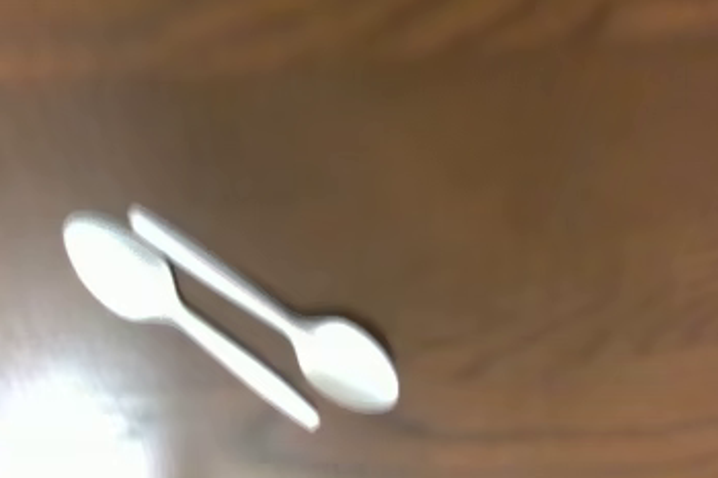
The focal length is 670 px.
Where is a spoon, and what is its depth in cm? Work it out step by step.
Pixel: (124, 273)
Endpoints: (65, 229), (319, 423)
Apparent size = sqrt((319 - 65)^2 + (423 - 229)^2) = 320 px
Physical size: about 17.2 cm
Depth = focal length * physical size / apparent size = 670 * 17.2 / 320 = 36.0 cm
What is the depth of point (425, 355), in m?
0.372
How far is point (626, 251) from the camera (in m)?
0.369
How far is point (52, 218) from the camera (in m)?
0.329
